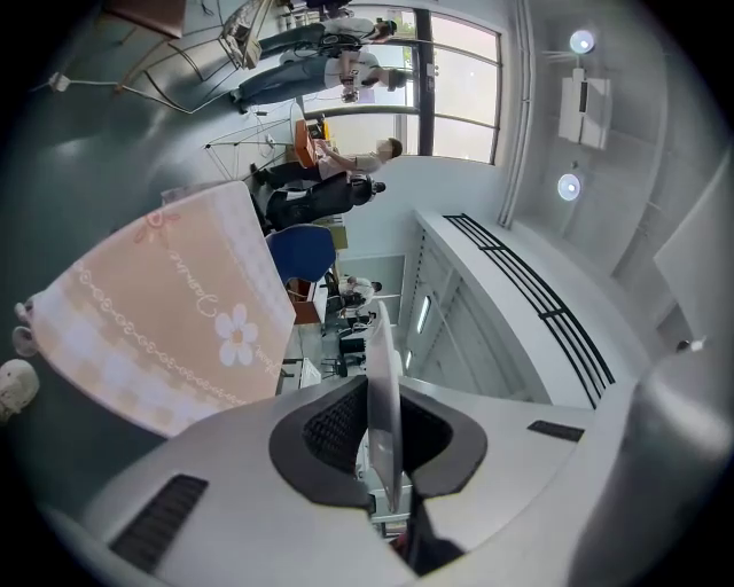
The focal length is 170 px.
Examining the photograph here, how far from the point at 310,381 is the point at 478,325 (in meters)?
2.215

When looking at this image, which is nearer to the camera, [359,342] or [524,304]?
[524,304]

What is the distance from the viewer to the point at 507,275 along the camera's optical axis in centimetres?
208.0

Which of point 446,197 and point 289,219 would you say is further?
point 446,197

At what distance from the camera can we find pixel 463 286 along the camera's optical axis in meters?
2.489

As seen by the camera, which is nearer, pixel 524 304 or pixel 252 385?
pixel 252 385

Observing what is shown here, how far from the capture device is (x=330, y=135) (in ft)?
8.728

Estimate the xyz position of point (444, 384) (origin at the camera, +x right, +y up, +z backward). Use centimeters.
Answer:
(163.8, -201.1, -329.6)

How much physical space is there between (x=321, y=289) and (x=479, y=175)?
4158 millimetres

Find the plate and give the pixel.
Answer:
[381, 378]

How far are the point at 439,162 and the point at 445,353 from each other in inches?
156.85

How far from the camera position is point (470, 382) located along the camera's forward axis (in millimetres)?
2286

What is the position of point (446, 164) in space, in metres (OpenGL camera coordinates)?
(1.640, 2.671, -2.966)

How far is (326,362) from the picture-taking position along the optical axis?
419.6 centimetres

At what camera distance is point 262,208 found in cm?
154.8

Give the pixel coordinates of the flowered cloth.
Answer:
(172,310)

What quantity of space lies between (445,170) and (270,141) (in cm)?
328.8

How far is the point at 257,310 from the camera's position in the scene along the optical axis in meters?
0.501

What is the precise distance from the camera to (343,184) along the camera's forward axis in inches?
46.07
